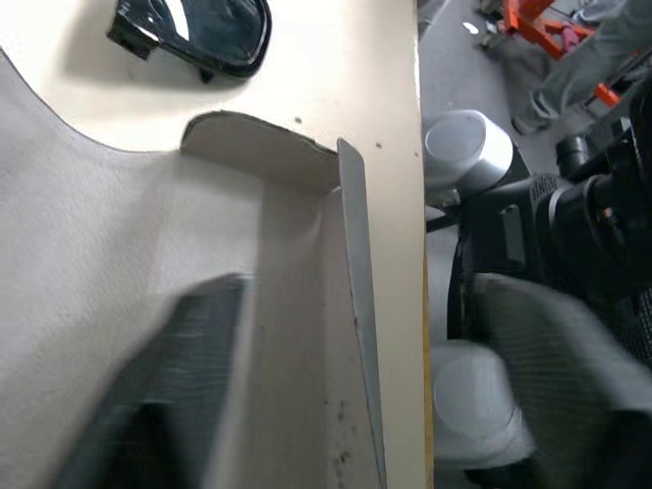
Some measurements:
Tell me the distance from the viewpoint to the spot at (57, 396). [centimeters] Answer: 9.5
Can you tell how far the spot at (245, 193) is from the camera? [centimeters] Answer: 13.7
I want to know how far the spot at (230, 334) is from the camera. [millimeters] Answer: 89
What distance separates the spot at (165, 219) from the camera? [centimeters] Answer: 12.3
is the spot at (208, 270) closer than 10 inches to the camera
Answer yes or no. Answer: Yes.
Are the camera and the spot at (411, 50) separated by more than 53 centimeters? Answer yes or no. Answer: No.
